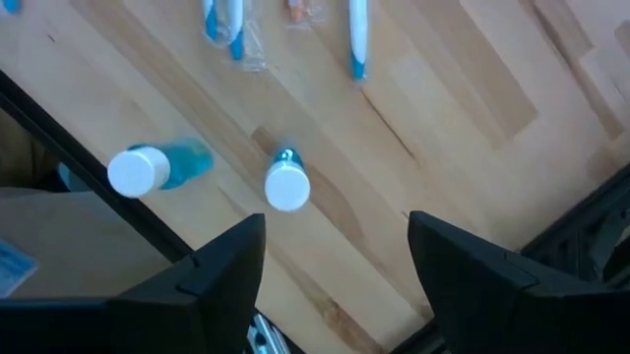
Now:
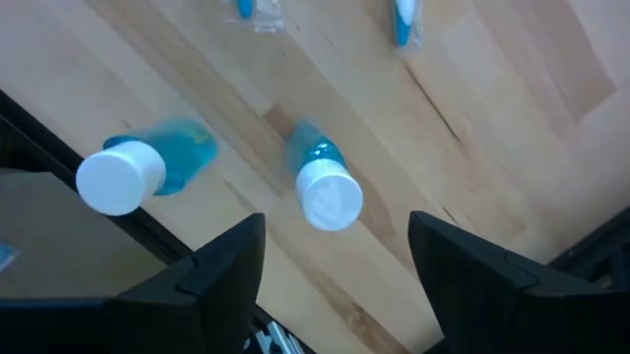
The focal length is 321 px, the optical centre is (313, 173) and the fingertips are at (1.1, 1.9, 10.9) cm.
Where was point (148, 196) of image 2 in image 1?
[155, 187]
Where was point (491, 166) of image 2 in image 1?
[442, 177]
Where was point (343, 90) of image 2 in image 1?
[314, 115]
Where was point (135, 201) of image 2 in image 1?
[147, 187]
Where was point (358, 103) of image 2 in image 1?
[327, 125]
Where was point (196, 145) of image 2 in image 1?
[195, 156]
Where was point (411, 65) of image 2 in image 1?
[368, 95]
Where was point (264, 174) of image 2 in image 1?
[251, 183]
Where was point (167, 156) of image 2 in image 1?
[172, 161]
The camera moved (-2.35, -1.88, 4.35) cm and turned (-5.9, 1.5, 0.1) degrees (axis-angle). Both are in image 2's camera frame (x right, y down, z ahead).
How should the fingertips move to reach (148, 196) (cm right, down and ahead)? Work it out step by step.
In image 1: (155, 187)
Lens distortion: small
Corrected for the turn = (155, 187) rotated by (5.9, -1.5, -0.1) degrees = (144, 154)
Shift in y = 154 - 196 = -42 px
Pixels from centre = 154 - 173 = -19 px
Depth = (focal length * move down - pixels from centre * move ahead) / shift = (321 * (-1.88) - (-19) * 4.35) / (-42) = (-603.48 - (-82.65)) / (-42) = -520.83 / (-42) = 12.4 cm
Right of the camera = (x - centre x) * depth / focal length = (148 - 313) * 12.4 / 321 = -6.4 cm
Down from the camera = (y - centre y) * depth / focal length = (196 - 173) * 12.4 / 321 = 0.9 cm
From the fingertips = (right, down, depth) - fingertips = (-6.4, 0.9, 12.4) - (1.1, 1.9, 10.9) = (-7.5, -1.0, 1.5) cm
Would closing now pinch that exact spot? no
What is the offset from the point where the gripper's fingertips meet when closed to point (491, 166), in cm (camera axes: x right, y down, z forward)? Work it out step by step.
In image 1: (442, 177)
Lens distortion: small
Corrected for the turn = (442, 177) rotated by (5.9, -1.5, -0.1) degrees = (433, 144)
Shift in x = 433 - 491 = -58 px
Pixels from centre = 433 - 313 = 120 px
Depth = (focal length * move right - pixels from centre * move ahead) / shift = (321 * (-2.35) - 120 * 4.35) / (-58) = (-754.35 - 522) / (-58) = -1276.35 / (-58) = 22.0 cm
Right of the camera = (x - centre x) * depth / focal length = (491 - 313) * 22.0 / 321 = 12.2 cm
Down from the camera = (y - centre y) * depth / focal length = (166 - 173) * 22.0 / 321 = -0.5 cm
From the fingertips = (right, down, depth) - fingertips = (12.2, -0.5, 22.0) - (1.1, 1.9, 10.9) = (11.1, -2.4, 11.1) cm
Would closing now pinch that exact spot? no
